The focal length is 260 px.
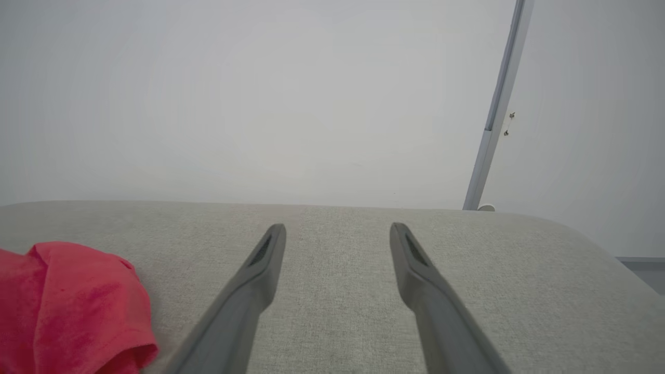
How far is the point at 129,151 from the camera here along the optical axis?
560 mm

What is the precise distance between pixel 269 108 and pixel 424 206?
0.399 metres

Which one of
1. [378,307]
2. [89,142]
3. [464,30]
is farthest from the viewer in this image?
[89,142]

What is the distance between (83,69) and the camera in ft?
1.595

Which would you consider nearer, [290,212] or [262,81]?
[290,212]

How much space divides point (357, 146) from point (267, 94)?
8.14 inches

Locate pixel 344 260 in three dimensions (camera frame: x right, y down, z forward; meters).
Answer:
(0.015, 0.086, 0.298)

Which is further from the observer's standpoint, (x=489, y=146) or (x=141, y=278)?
(x=489, y=146)

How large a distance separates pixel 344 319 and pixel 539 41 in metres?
0.636

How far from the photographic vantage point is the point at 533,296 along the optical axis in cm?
25.3

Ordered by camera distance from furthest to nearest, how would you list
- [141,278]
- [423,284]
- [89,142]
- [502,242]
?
[89,142]
[502,242]
[141,278]
[423,284]

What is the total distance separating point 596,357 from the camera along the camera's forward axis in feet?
0.637

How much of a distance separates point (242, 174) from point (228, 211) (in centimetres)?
18.5

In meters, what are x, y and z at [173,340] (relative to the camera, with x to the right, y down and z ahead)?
(-0.131, 0.128, 0.210)

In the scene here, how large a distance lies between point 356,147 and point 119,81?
487 mm

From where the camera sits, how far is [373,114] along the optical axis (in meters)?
0.514

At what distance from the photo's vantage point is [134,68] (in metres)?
0.484

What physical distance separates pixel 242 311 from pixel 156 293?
241mm

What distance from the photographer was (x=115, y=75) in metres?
0.489

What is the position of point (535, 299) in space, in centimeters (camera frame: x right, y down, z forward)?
(20.1, 11.2, 25.0)

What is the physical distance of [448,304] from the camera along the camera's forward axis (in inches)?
2.61

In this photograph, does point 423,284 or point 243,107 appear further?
point 243,107

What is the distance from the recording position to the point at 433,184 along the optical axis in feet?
1.877
